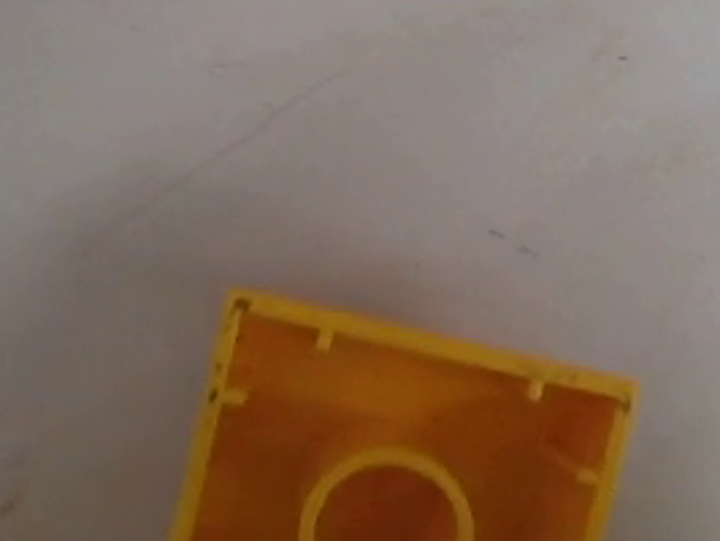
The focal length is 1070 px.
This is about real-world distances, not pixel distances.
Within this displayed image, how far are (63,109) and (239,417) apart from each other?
0.112 ft

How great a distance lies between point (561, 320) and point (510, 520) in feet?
0.072

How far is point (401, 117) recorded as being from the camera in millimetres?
101

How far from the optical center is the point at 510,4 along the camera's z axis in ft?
0.333

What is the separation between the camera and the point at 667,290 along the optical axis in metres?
0.103

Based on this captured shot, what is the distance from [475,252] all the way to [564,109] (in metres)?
0.016

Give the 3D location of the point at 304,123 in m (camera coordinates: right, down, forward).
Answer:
(-0.005, -0.014, 0.101)

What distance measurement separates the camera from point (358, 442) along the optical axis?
86 mm

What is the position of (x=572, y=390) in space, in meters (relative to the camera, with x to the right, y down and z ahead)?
(0.017, 0.009, 0.083)

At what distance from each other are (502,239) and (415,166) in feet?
0.035

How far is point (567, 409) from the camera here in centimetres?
8.6

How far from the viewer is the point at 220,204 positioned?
3.94 inches

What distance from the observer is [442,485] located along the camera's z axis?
8.1cm

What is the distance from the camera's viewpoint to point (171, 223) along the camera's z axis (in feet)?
0.328

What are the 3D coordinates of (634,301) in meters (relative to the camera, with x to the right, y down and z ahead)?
(0.027, 0.003, 0.102)

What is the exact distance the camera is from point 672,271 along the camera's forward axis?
0.337 feet
